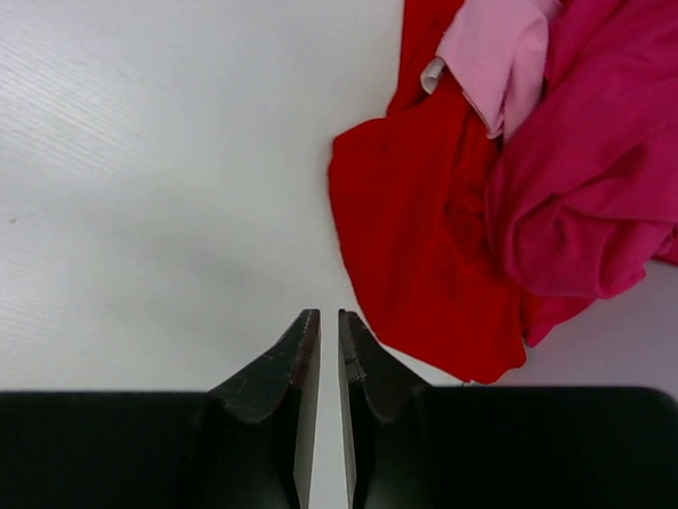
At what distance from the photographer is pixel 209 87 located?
0.295 meters

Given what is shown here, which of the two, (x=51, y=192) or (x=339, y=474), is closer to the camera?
(x=51, y=192)

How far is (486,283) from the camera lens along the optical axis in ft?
1.339

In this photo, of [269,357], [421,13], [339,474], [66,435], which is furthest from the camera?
[339,474]

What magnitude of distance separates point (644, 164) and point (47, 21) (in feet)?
1.189

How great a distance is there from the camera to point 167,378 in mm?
315

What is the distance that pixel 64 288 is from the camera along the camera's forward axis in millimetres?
277

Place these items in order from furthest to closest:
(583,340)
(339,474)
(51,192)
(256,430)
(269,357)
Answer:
(583,340) > (339,474) > (51,192) > (269,357) > (256,430)

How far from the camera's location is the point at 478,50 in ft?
0.971

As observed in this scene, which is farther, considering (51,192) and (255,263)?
(255,263)

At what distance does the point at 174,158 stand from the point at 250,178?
5.3 centimetres

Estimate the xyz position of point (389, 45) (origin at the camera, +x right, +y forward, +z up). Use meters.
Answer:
(0.039, 0.347, 0.162)

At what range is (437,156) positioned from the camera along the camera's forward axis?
0.309 m

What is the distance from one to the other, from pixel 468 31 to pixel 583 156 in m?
0.113

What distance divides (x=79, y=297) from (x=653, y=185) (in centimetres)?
36.3

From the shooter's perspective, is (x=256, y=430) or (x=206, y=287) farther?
(x=206, y=287)

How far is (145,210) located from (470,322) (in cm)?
29.3

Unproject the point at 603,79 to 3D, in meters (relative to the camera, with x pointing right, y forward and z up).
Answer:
(0.174, 0.299, 0.116)

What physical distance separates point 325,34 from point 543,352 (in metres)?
0.364

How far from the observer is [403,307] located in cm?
35.3

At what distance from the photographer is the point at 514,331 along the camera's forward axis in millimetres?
443

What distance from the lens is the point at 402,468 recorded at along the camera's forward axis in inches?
1.91

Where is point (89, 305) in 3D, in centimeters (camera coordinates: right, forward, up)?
(-16.1, 28.5, -3.3)
